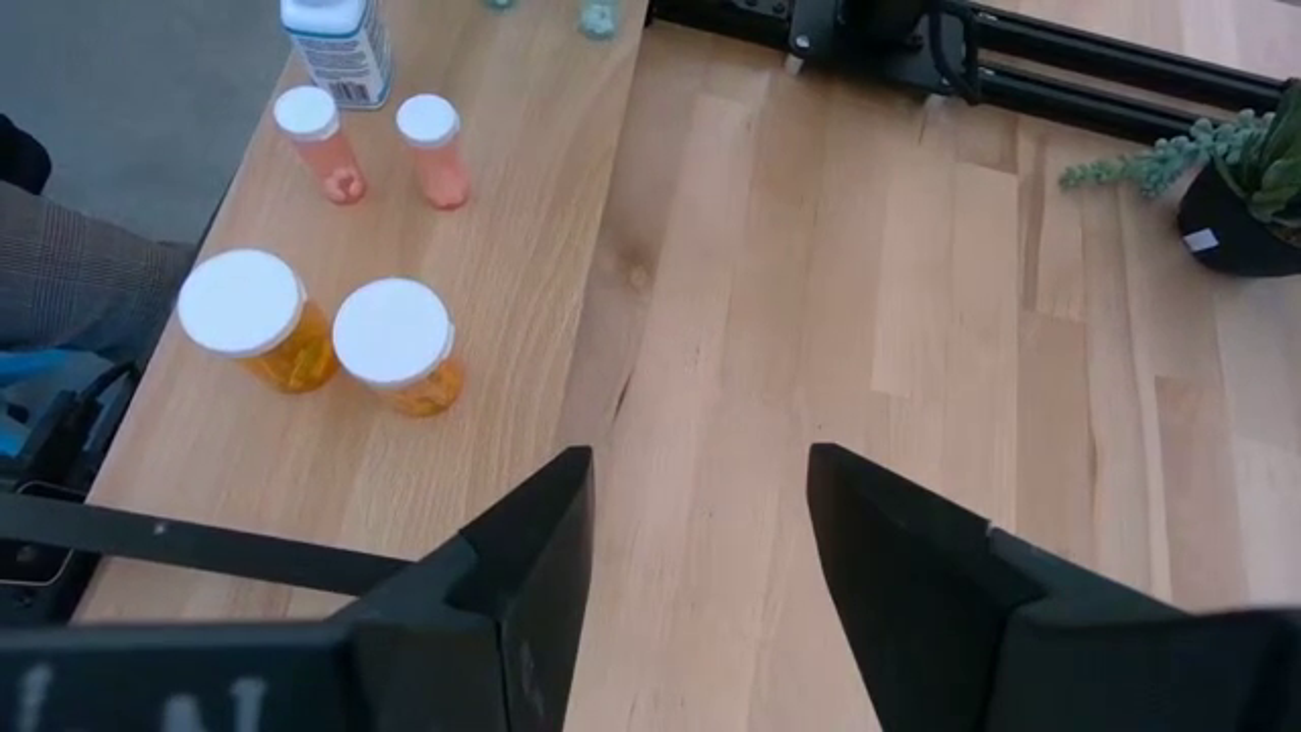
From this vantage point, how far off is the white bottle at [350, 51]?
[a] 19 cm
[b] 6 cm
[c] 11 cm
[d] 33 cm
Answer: [d] 33 cm
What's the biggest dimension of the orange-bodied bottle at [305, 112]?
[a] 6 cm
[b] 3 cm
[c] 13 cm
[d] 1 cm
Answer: [a] 6 cm
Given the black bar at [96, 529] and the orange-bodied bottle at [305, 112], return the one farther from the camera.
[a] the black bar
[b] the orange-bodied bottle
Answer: [b] the orange-bodied bottle
